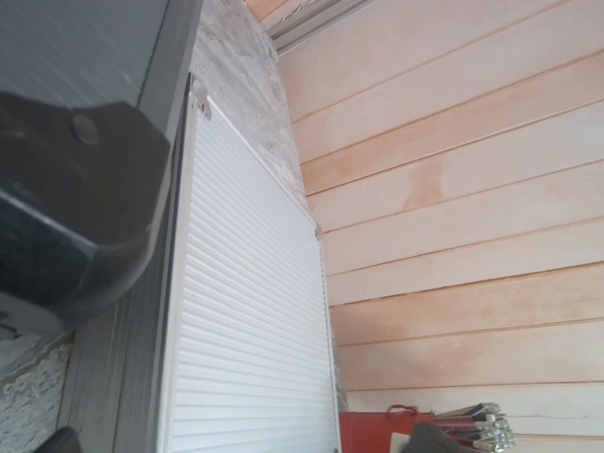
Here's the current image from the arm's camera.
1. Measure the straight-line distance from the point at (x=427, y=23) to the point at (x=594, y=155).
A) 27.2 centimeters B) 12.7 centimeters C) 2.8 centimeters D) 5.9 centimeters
A
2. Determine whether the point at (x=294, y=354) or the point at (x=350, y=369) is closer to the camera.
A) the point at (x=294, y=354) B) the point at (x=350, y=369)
A
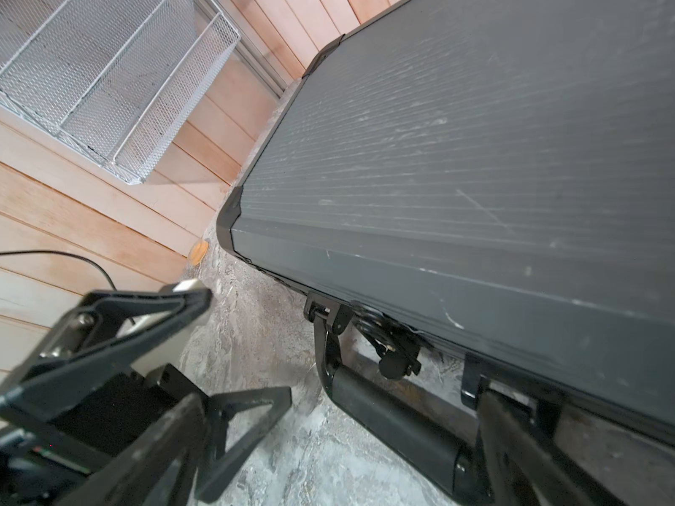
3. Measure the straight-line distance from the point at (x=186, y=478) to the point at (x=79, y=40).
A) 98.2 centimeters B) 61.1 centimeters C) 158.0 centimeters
B
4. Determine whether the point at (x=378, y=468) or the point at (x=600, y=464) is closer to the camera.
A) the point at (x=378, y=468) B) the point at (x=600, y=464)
B
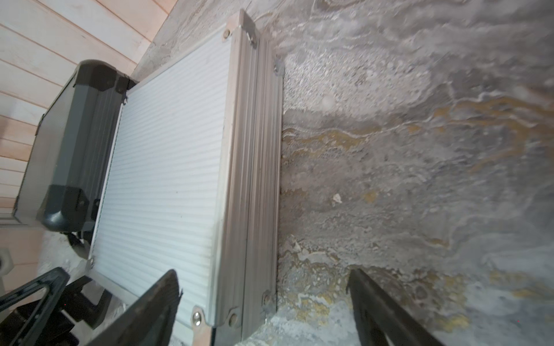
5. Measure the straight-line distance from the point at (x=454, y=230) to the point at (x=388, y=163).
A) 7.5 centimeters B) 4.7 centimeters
B
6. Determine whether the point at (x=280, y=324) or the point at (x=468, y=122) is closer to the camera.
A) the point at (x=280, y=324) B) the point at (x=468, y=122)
B
